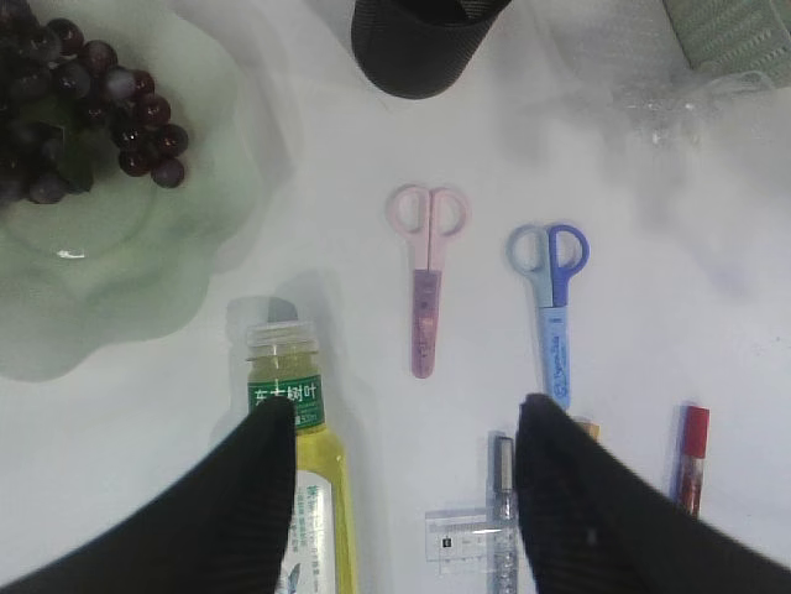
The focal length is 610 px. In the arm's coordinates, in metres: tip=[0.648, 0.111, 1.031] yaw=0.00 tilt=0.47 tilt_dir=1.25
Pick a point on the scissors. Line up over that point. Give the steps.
Scissors: at (548, 277)
Where the gripper would land: (333, 360)
Gap right in the image ≈ 0.139 m
Gap up in the image ≈ 0.055 m
Image right, in the arm's axes = (cos(yaw), sin(yaw)) = (cos(0.00), sin(0.00)) = (1.000, 0.000)
Image up, in the arm's axes = (-sin(yaw), cos(yaw)) = (0.000, 1.000)
Move = gap right · image right + gap up · image up = 0.139 · (1.000, 0.000) + 0.055 · (0.000, 1.000) = (0.139, 0.055) m
Target = tip + move = (0.648, 0.111) + (0.139, 0.055) = (0.787, 0.166) m
Distance to move = √(0.139² + 0.055²) = 0.149 m
Lined up before moving (within 0.02 m)? 0.149 ≥ 0.02, so no
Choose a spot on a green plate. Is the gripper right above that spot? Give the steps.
Green plate: at (103, 266)
Where the gripper would land: (333, 360)
Gap right in the image ≈ -0.136 m
Gap up in the image ≈ 0.055 m
Image right, in the arm's axes = (cos(yaw), sin(yaw)) = (cos(0.00), sin(0.00)) = (1.000, 0.000)
Image up, in the arm's axes = (-sin(yaw), cos(yaw)) = (0.000, 1.000)
Move = gap right · image right + gap up · image up = -0.136 · (1.000, 0.000) + 0.055 · (0.000, 1.000) = (-0.136, 0.055) m
Target = tip + move = (0.648, 0.111) + (-0.136, 0.055) = (0.512, 0.166) m
Distance to move = √((-0.136)² + 0.055²) = 0.147 m
Lined up (within 0.02 m)? 0.147 ≥ 0.02, so no
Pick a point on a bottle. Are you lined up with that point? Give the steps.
Bottle: at (319, 563)
Where the gripper would land: (333, 360)
Gap right in the image ≈ -0.009 m
Gap up in the image ≈ -0.098 m
Image right, in the arm's axes = (cos(yaw), sin(yaw)) = (cos(0.00), sin(0.00)) = (1.000, 0.000)
Image up, in the arm's axes = (-sin(yaw), cos(yaw)) = (0.000, 1.000)
Move = gap right · image right + gap up · image up = -0.009 · (1.000, 0.000) + (-0.098) · (0.000, 1.000) = (-0.009, -0.098) m
Target = tip + move = (0.648, 0.111) + (-0.009, -0.098) = (0.639, 0.013) m
Distance to move = √((-0.009)² + (-0.098)²) = 0.098 m
Lined up (within 0.02 m)? 0.098 ≥ 0.02, so no
